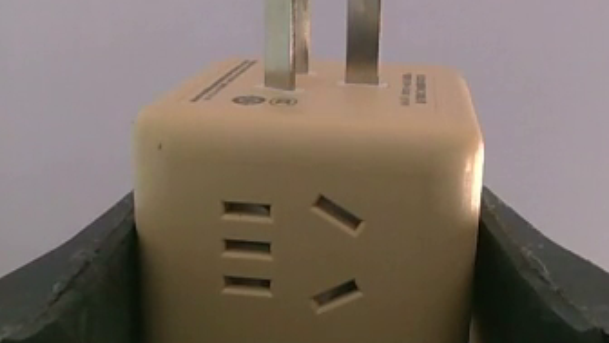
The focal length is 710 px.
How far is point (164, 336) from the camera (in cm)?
11.2
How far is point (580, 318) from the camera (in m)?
0.076
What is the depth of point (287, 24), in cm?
12.2
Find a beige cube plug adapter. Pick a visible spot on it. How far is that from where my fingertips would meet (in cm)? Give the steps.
Where the fingertips would meet: at (302, 183), depth ≈ 14.9 cm
Beige cube plug adapter: at (309, 191), depth ≈ 10.4 cm
Ahead = object depth − fingertip depth = 10.4 − 14.9 = -4.5 cm
Right of the fingertips ≈ 0.1 cm
Down from the fingertips ≈ -0.4 cm
Straight-line distance = √(ahead² + right² + down²) = √((-4.5)² + 0.1² + (-0.4)²) = 4.5 cm
